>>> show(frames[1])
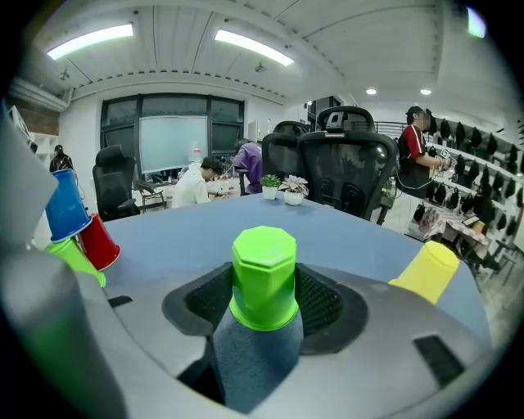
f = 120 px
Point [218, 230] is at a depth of 252 millimeters.
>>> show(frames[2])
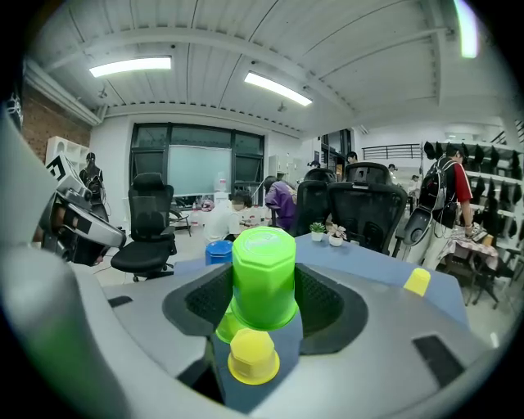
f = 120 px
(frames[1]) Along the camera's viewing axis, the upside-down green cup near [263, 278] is 79 millimeters out.
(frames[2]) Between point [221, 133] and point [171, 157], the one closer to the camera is point [171, 157].
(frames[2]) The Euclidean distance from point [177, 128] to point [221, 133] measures 1158 millimeters.
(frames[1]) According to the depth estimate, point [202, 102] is 2370 millimeters from the camera.
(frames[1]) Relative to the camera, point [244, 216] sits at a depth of 312 millimeters.
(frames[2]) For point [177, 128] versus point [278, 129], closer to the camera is point [177, 128].
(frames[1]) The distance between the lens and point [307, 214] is 335 millimeters.
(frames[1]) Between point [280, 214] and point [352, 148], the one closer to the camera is point [280, 214].
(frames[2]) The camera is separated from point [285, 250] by 87 millimeters.
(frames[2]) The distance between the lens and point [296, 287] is 90 millimeters.
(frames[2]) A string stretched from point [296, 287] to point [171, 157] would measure 3599 millimeters.
